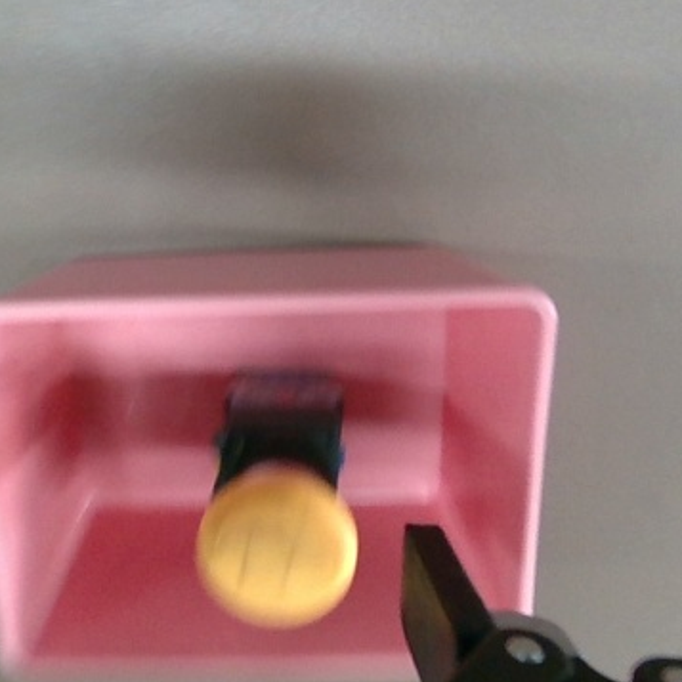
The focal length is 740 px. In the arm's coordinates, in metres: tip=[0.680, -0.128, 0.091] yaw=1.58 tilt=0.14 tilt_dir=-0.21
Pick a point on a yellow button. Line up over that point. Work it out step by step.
Yellow button: at (277, 543)
Spot straight below the gripper: (211, 407)
Error right in the picture ~ 0.019 m
Error up in the picture ~ -0.009 m
Picture right, in the arm's axes = (cos(yaw), sin(yaw)) = (cos(1.58), sin(1.58)) = (-0.009, 1.000)
Picture up, in the arm's axes = (-sin(yaw), cos(yaw)) = (-1.000, -0.009)
Move = error right * picture right + error up * picture up = 0.019 * (-0.009, 1.000) + (-0.009) * (-1.000, -0.009) = (0.009, 0.019) m
Target = tip + move = (0.680, -0.128) + (0.009, 0.019) = (0.689, -0.109) m
Distance to move = sqrt(0.009**2 + 0.019**2) = 0.021 m
Lined up before the move (within 0.02 m)? 0.021 >= 0.02, so no
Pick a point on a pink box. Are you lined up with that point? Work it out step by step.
Pink box: at (86, 377)
Spot straight below the gripper: (211, 407)
Error right in the picture ~ -0.045 m
Error up in the picture ~ 0.000 m
Picture right, in the arm's axes = (cos(yaw), sin(yaw)) = (cos(1.58), sin(1.58)) = (-0.009, 1.000)
Picture up, in the arm's axes = (-sin(yaw), cos(yaw)) = (-1.000, -0.009)
Move = error right * picture right + error up * picture up = -0.045 * (-0.009, 1.000) + 0.000 * (-1.000, -0.009) = (0.000, -0.045) m
Target = tip + move = (0.680, -0.128) + (0.000, -0.045) = (0.680, -0.173) m
Distance to move = sqrt(0.000**2 + (-0.045)**2) = 0.045 m
Lined up (within 0.02 m)? 0.045 >= 0.02, so no
